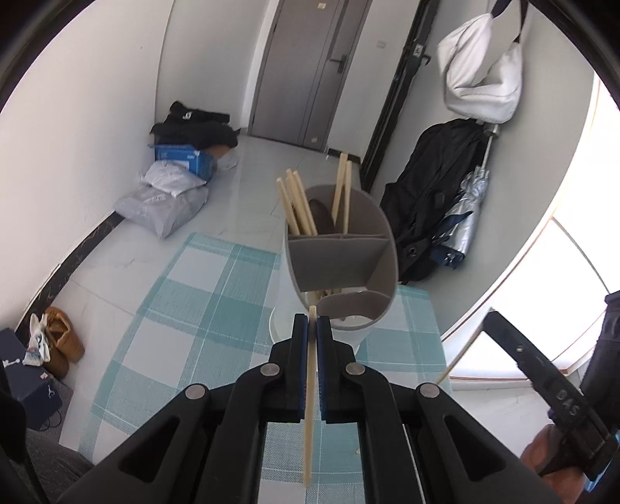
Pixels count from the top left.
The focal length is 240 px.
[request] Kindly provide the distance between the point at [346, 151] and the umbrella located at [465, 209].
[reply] 220.2 cm
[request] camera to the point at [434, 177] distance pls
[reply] 41.4 cm
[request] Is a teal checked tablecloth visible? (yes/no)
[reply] yes
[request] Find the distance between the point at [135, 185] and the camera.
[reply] 95.5 cm
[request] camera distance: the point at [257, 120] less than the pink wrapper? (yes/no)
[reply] no pink wrapper visible
